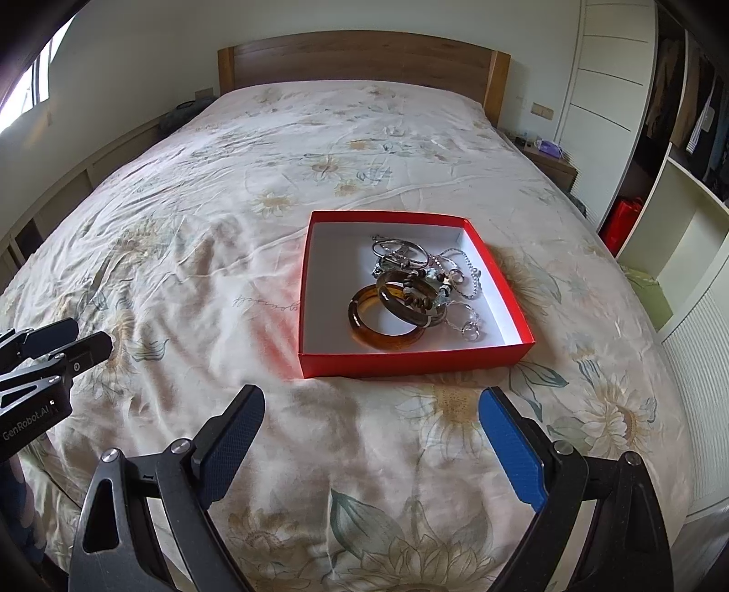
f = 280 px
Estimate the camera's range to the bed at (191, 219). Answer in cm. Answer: From where the picture was taken, the bed at (191, 219) is about 39.6 centimetres away.
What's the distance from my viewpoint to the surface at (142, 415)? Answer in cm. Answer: In this image, the depth of the surface at (142, 415) is roughly 17.7 centimetres.
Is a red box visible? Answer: yep
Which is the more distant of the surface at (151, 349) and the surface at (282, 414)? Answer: Of the pair the surface at (151, 349) and the surface at (282, 414), the one farther out is the surface at (151, 349).
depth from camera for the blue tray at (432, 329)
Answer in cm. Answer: I can't find the blue tray in this picture.
